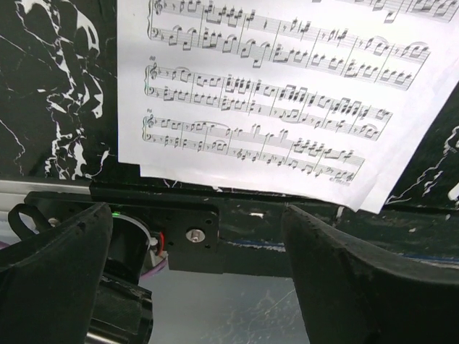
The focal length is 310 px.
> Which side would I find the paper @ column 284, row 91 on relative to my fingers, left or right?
right
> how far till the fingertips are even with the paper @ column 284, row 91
4.0in
